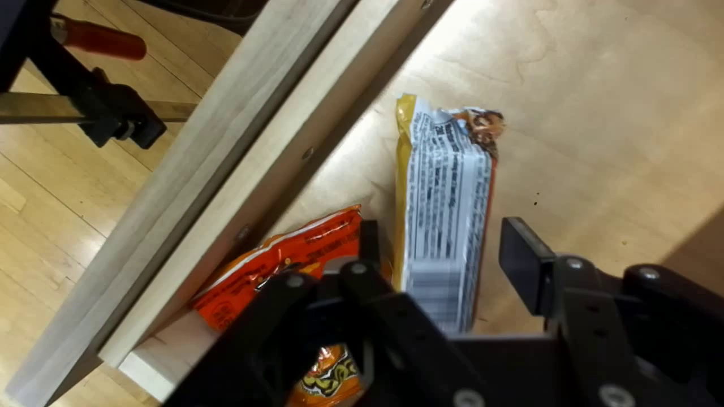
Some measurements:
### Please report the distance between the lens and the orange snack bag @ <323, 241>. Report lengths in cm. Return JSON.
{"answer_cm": 24.4}

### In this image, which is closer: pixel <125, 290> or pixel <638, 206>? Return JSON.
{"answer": "pixel <125, 290>"}

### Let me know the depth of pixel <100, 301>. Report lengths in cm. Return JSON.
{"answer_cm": 17.8}

